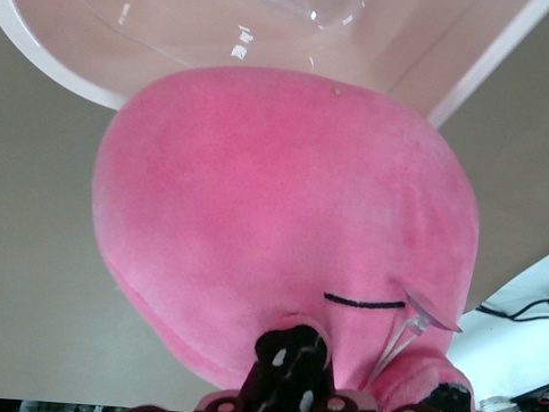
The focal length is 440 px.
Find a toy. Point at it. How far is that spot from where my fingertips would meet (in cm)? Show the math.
Where the fingertips would meet: pixel (294, 370), depth: about 16.4 cm
Toy: pixel (287, 221), depth: about 17.6 cm
Forward = object depth - fingertip depth = 17.6 - 16.4 = 1.2 cm
Right of the fingertips: about -0.4 cm
Down from the fingertips: about -5.5 cm
Distance = sqrt(forward^2 + right^2 + down^2) = sqrt(1.2^2 + (-0.4)^2 + (-5.5)^2) = 5.6 cm
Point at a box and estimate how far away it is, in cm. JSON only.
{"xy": [25, 38], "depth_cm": 19.2}
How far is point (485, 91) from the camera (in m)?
0.416
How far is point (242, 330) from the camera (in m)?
0.169
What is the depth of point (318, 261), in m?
0.173
